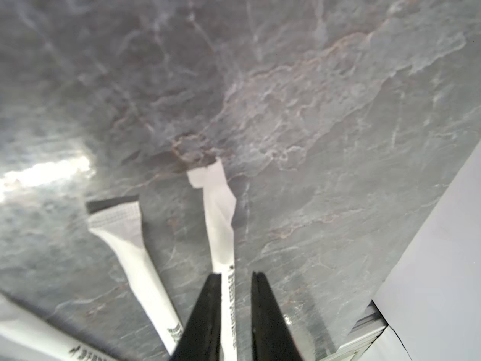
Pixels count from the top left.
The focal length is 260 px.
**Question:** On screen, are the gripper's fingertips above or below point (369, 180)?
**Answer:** In the camera image, the gripper's fingertips are below point (369, 180).

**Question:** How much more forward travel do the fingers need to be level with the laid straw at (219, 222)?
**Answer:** The laid straw at (219, 222) is 0.007 metres ahead.

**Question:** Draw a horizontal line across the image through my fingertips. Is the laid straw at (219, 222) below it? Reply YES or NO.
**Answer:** NO.

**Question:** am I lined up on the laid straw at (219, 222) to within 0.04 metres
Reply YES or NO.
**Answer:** YES

